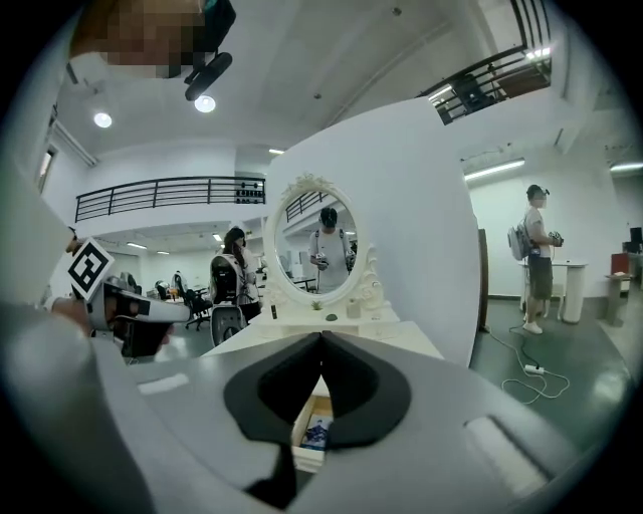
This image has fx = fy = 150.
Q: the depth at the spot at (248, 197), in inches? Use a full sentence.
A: Along the camera's viewing axis, the spot at (248, 197) is 149.7 inches out.
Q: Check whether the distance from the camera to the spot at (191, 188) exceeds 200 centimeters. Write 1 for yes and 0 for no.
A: 1
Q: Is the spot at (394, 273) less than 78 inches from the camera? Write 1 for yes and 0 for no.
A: 1
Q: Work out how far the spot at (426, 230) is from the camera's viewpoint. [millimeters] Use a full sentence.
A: From where the picture was taken, the spot at (426, 230) is about 689 millimeters away.
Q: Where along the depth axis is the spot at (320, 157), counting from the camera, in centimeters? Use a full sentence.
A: In camera coordinates, the spot at (320, 157) has a depth of 141.8 centimeters.
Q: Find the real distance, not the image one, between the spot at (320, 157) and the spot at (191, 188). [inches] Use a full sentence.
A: Going straight from the spot at (320, 157) to the spot at (191, 188) covers 145.4 inches.
